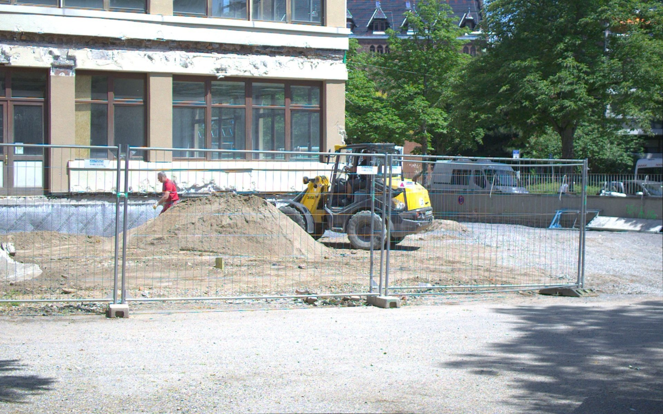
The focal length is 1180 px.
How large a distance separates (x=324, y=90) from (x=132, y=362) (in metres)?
26.9

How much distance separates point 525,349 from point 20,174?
2354 cm

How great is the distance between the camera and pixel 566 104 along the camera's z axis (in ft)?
145

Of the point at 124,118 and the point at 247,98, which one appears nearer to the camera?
the point at 124,118

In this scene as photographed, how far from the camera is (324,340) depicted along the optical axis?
12259 millimetres

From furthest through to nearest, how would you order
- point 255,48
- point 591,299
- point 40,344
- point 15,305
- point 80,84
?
point 255,48 → point 80,84 → point 591,299 → point 15,305 → point 40,344

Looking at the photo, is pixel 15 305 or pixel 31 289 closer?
pixel 15 305

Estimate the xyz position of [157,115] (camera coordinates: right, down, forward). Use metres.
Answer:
(-5.00, -2.53, 34.47)

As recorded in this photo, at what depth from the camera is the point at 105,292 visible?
1618 centimetres

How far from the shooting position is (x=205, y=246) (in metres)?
24.6

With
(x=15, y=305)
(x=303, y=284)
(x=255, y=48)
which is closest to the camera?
(x=15, y=305)

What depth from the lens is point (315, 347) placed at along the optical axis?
1184 centimetres

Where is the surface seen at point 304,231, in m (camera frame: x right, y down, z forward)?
(-0.53, 0.61, 25.26)

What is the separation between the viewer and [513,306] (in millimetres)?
15927

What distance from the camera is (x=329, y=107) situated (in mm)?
37270

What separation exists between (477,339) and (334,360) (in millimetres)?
2148

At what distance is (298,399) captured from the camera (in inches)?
347

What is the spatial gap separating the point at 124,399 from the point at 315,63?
28481 millimetres

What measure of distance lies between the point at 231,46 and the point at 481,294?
20.6m

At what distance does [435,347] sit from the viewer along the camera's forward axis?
1183cm

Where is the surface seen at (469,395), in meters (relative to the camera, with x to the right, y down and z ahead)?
(1.07, 1.47, 9.07)

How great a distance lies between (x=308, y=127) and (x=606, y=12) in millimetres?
15096

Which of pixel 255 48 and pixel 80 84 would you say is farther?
pixel 255 48
